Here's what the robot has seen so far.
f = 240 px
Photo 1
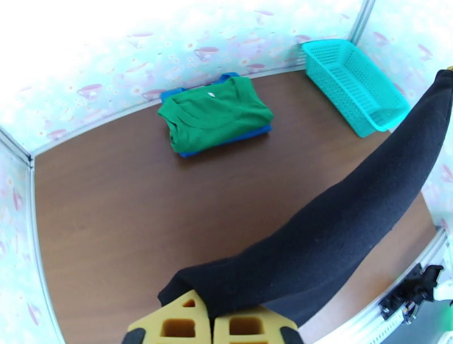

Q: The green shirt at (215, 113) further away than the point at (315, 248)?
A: yes
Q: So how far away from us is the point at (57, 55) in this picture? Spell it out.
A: thirty-seven centimetres
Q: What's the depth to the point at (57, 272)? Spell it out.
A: forty-three centimetres
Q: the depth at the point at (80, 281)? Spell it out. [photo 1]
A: forty-three centimetres
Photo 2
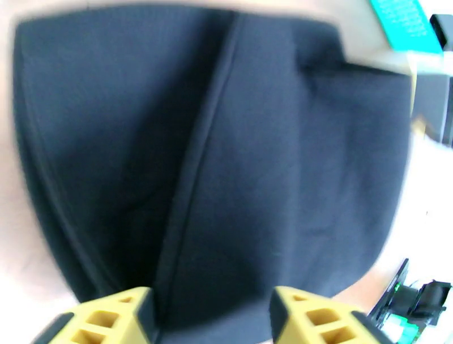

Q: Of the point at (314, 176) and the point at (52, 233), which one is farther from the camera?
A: the point at (314, 176)
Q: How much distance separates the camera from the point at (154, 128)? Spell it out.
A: eleven centimetres
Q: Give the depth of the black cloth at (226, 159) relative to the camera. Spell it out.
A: ten centimetres
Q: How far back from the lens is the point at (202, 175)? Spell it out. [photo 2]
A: nine centimetres
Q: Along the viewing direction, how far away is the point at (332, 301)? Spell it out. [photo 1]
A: forty-two centimetres
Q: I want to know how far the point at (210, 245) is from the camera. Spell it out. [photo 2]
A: nine centimetres
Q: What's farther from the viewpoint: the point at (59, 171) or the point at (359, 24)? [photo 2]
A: the point at (359, 24)
